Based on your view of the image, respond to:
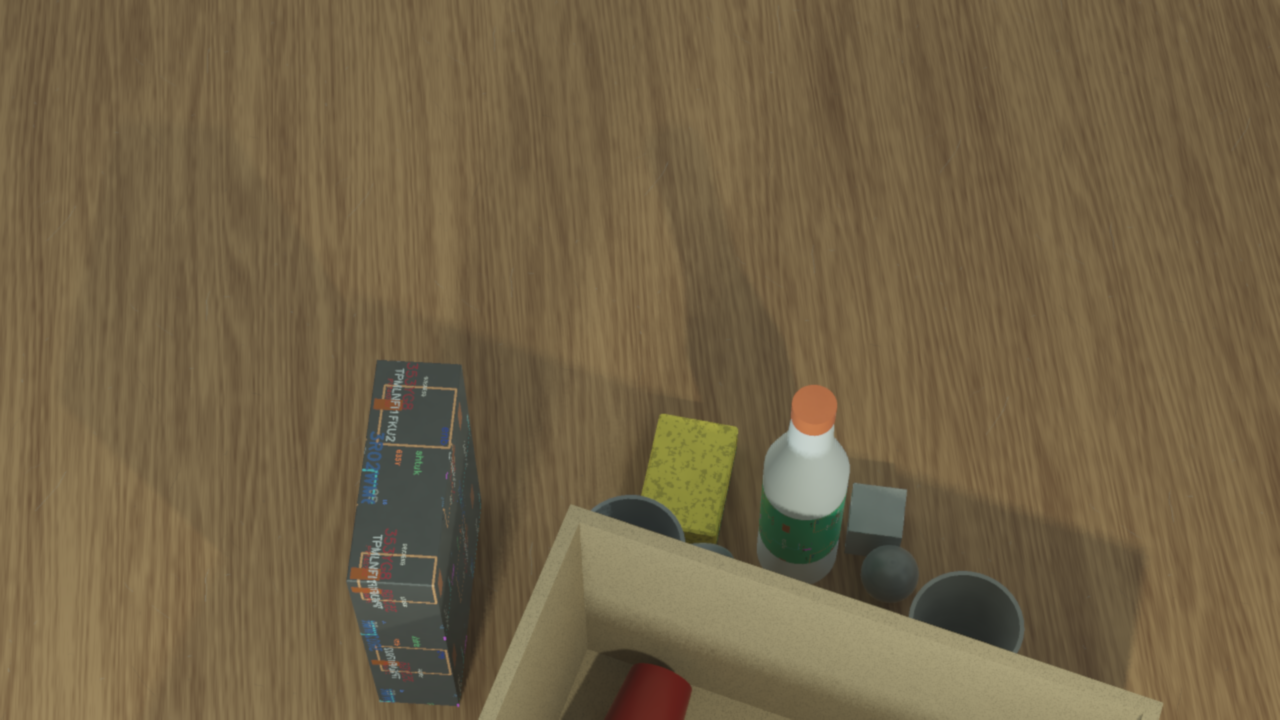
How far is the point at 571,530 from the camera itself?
1.55m

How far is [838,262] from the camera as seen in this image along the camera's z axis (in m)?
1.91

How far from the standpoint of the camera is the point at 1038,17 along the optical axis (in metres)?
2.03

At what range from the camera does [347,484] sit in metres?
1.81

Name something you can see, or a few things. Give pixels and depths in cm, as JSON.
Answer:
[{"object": "cube", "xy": [874, 518], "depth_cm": 175.2}, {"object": "sponge", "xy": [692, 473], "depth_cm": 178.1}]

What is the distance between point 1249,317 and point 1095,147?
19.5 centimetres

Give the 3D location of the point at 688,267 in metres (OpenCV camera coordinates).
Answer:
(0.039, -0.074, 1.906)

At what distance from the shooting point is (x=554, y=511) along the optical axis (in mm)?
1801

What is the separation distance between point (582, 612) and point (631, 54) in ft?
1.82

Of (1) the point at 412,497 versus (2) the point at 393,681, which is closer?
(1) the point at 412,497

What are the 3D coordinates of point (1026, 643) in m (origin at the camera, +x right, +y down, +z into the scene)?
(0.285, 0.209, 1.746)

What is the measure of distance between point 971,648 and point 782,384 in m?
0.40

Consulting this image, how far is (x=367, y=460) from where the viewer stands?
158.1 cm

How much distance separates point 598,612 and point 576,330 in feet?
0.94

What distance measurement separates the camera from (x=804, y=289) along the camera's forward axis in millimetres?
1896

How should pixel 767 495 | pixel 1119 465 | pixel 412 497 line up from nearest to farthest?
1. pixel 412 497
2. pixel 767 495
3. pixel 1119 465

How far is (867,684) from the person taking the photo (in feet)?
5.28

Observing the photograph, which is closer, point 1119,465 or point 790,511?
point 790,511
